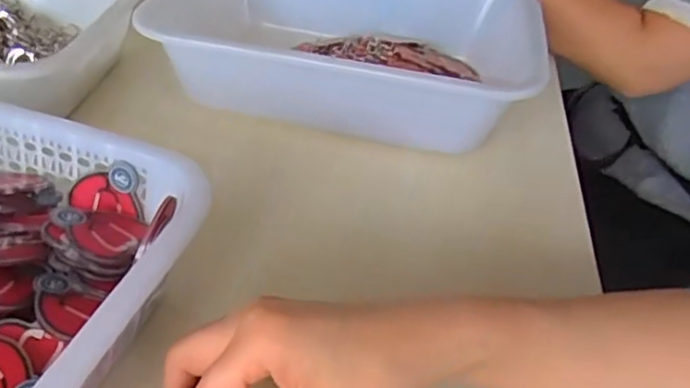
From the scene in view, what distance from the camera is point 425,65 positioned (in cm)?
60.4

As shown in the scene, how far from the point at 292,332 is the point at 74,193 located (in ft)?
0.633

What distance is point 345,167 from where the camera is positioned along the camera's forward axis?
0.520 meters

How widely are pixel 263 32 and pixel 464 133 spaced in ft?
0.897

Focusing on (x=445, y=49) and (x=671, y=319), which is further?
(x=445, y=49)

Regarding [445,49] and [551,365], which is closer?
[551,365]

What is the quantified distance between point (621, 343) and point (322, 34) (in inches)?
18.21

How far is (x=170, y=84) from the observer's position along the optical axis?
1.854ft

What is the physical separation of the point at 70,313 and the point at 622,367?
0.265 m

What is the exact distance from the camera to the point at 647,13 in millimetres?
649

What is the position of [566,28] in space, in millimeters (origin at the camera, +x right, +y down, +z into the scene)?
(217, -164, 646)

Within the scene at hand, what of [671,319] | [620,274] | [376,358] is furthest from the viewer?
[620,274]

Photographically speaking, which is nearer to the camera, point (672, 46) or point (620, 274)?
point (672, 46)

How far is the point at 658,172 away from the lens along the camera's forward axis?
0.814 metres

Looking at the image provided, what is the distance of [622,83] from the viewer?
665mm

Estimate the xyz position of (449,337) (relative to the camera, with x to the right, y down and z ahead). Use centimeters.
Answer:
(4.3, 6.1, 27.0)

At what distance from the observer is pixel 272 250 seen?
53.0 cm

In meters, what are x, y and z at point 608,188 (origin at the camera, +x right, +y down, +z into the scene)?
(0.336, -0.006, 0.845)

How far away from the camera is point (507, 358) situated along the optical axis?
0.281 m

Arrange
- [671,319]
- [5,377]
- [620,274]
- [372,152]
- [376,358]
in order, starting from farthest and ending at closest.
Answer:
[620,274]
[372,152]
[671,319]
[5,377]
[376,358]

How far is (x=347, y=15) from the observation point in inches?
25.79

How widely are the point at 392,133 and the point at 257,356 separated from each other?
300 millimetres

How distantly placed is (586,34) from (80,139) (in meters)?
0.502
